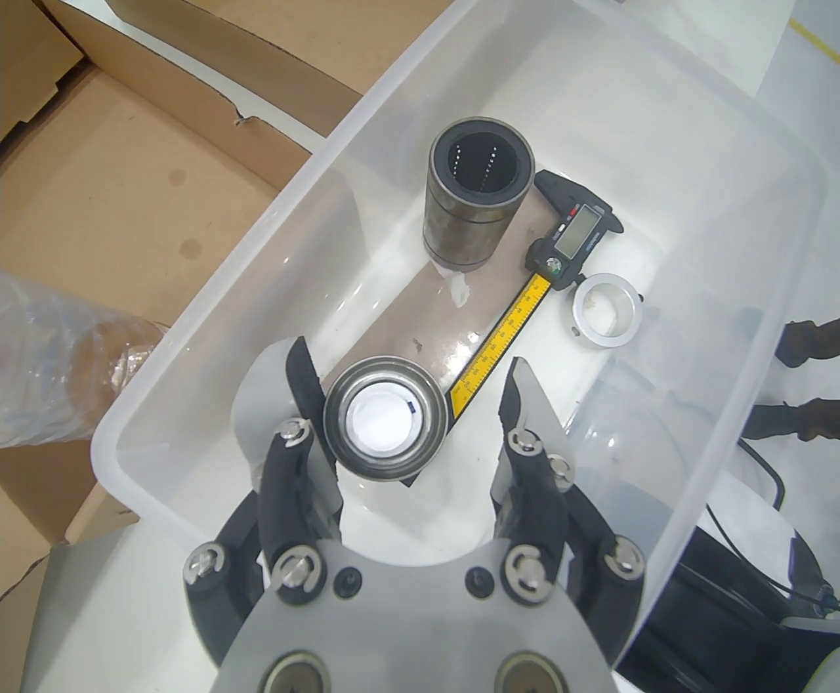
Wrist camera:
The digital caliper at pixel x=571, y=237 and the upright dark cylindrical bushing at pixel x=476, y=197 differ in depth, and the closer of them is the upright dark cylindrical bushing.
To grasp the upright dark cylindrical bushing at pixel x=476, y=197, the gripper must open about 4.6 centimetres.
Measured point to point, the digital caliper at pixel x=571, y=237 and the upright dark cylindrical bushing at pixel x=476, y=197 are 9.6 centimetres apart.
